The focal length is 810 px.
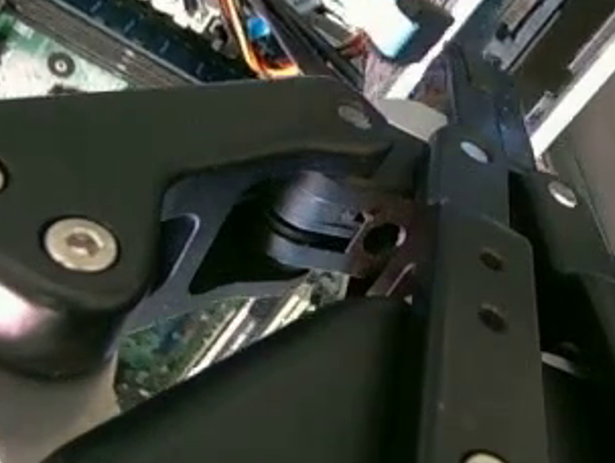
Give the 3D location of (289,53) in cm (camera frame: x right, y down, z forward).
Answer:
(-0.6, -6.7, 29.9)

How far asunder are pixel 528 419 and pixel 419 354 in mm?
12

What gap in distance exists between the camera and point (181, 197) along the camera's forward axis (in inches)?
3.62

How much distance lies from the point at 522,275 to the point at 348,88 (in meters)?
0.04

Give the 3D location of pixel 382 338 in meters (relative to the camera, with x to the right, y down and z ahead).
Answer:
(0.008, 0.011, 0.085)

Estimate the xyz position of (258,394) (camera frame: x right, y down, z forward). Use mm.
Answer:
(-4, 14, 73)

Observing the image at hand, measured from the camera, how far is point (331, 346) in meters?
0.08

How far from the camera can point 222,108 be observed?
102mm

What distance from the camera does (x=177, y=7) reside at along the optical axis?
33.2 cm

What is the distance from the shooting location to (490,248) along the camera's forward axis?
9.4cm

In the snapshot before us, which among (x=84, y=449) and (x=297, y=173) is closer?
(x=84, y=449)

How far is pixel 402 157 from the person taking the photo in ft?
0.39

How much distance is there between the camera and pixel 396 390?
0.258 ft

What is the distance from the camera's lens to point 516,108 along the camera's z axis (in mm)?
148

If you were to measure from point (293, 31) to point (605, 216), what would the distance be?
133 millimetres

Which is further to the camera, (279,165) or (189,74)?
(189,74)

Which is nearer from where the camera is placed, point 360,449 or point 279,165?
point 360,449

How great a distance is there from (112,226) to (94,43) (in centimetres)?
29.9

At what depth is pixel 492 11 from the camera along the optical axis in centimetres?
20.4

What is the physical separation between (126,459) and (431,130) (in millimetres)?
79

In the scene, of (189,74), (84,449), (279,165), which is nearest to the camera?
(84,449)

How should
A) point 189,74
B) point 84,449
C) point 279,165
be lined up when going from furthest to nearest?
point 189,74, point 279,165, point 84,449
